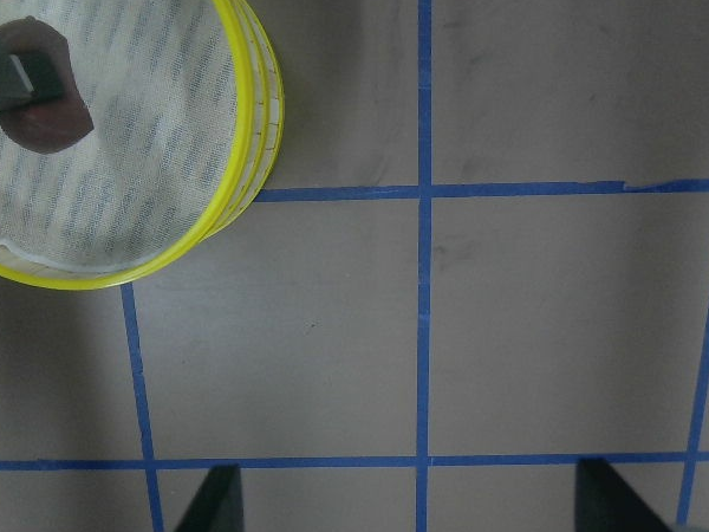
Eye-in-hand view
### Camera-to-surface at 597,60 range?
39.4 cm

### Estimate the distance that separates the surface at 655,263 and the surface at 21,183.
45.7 cm

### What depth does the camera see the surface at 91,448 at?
49.0 cm

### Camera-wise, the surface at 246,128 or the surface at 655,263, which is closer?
the surface at 246,128

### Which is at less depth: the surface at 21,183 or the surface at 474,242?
the surface at 21,183

